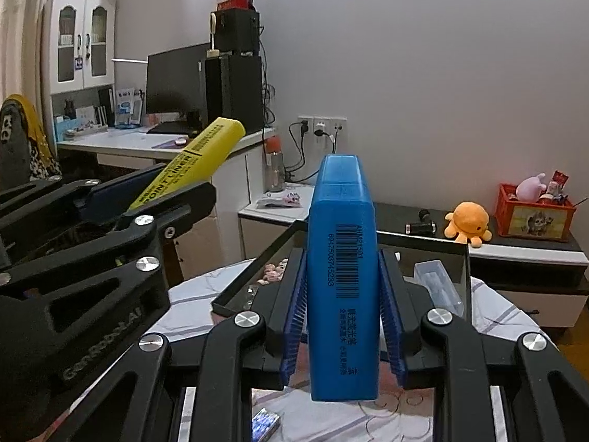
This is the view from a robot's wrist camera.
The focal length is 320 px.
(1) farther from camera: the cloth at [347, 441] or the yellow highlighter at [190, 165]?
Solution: The cloth.
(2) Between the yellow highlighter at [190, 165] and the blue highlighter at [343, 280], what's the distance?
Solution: 9.4 cm.
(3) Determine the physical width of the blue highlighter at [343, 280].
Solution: 2.4 cm.
